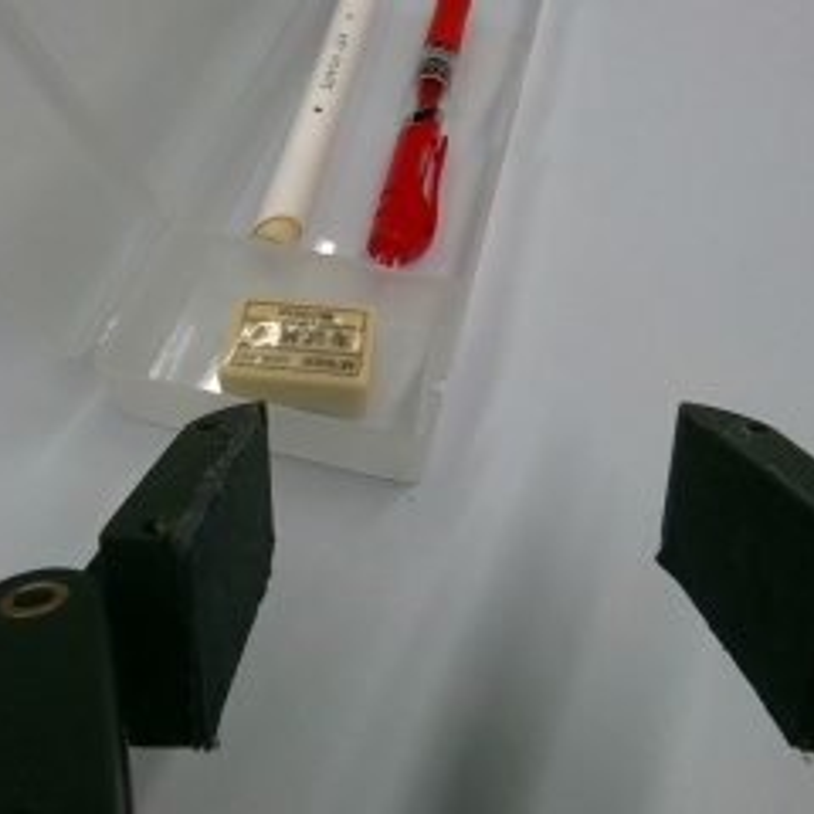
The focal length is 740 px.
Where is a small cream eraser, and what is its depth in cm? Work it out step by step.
Location: (300, 344)
Endpoints: (224, 346), (372, 363)
Apparent size = √((372 − 224)² + (363 − 346)²) = 149 px
Physical size ≈ 3.2 cm
Depth = focal length × physical size ÷ apparent size = 740 × 3.2 ÷ 149 = 15.9 cm
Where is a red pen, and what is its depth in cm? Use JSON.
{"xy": [405, 225], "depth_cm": 18.8}
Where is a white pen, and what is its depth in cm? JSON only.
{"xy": [293, 184], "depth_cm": 19.1}
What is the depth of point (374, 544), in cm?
15.3
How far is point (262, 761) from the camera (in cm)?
13.1
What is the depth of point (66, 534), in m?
0.151
